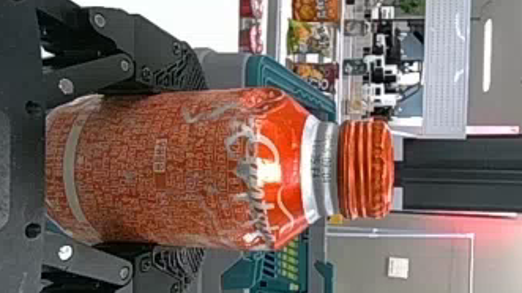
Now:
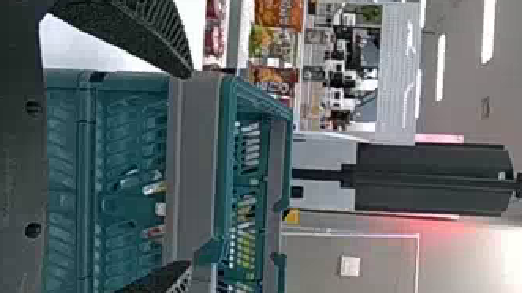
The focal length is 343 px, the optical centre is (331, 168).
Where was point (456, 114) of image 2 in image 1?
[508, 103]
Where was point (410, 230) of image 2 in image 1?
[463, 230]
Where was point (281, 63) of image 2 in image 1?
[320, 59]
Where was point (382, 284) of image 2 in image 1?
[433, 287]
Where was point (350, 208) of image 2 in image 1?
[398, 207]
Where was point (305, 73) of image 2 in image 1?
[345, 67]
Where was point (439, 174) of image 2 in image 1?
[495, 168]
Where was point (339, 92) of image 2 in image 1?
[380, 87]
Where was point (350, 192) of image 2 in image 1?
[398, 191]
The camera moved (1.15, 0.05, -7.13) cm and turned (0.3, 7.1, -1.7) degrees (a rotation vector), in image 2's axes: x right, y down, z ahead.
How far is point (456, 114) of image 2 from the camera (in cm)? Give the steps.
In image 1: (508, 103)
Lens distortion: small
Without the rotation = (508, 103) rotated by (-0.3, -7.1, 1.7) degrees = (459, 113)
Disparity in x = 459 - 456 = 3 px, too small to triangulate
Depth by eye: about 476.2 cm
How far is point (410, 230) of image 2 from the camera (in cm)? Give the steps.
In image 1: (463, 230)
Lens distortion: small
Without the rotation = (463, 230) rotated by (-0.3, -7.1, 1.7) degrees = (414, 233)
Disparity in x = 414 - 410 = 4 px, too small to triangulate
Depth by eye: about 228.9 cm
